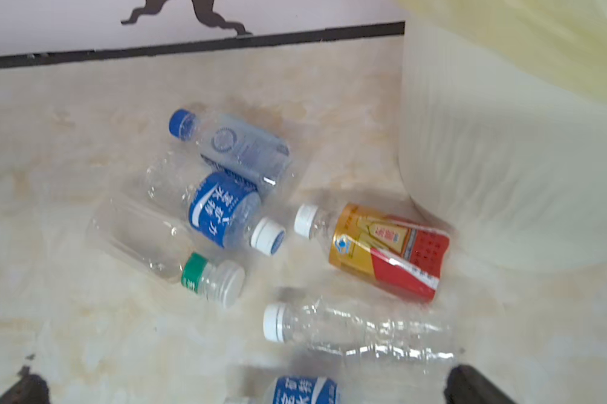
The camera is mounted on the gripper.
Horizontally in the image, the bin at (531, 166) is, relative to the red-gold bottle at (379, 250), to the right.
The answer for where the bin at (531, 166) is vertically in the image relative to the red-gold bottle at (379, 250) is up.
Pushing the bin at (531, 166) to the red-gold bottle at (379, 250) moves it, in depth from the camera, farther
